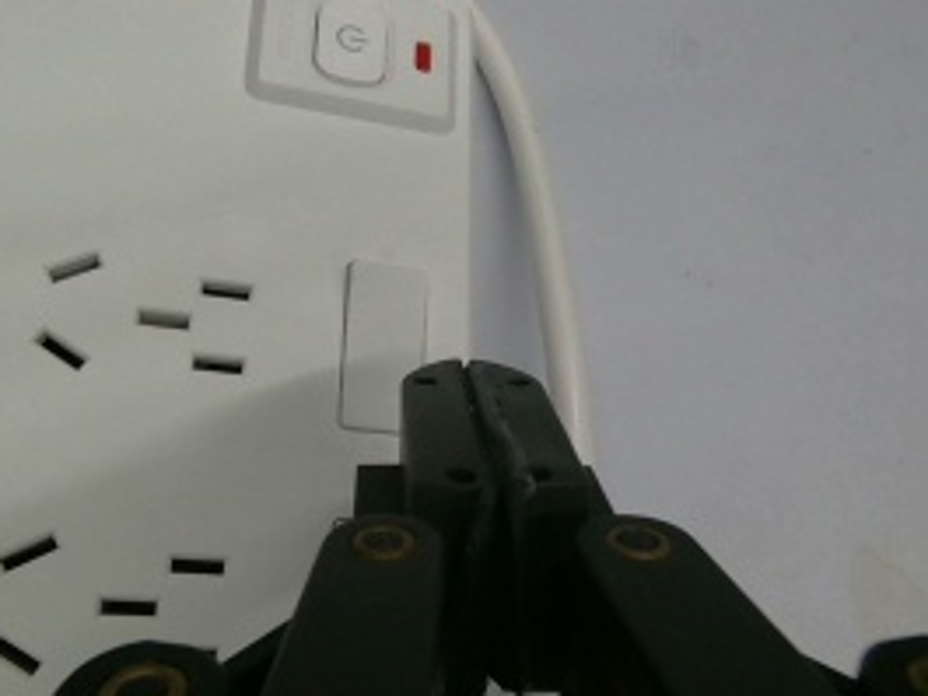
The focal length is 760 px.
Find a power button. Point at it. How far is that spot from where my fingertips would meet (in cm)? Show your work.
Where the fingertips would meet: pixel (481, 433), depth ≈ 11.2 cm
Power button: pixel (348, 43), depth ≈ 14.0 cm
Forward = object depth − fingertip depth = 14.0 − 11.2 = 2.8 cm
Right of the fingertips ≈ -2.2 cm
Down from the fingertips ≈ -7.2 cm
Total distance = √(forward² + right² + down²) = √(2.8² + (-2.2)² + (-7.2)²) = 8.0 cm
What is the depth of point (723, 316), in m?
0.180
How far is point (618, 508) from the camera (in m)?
0.160
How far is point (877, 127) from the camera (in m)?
0.209
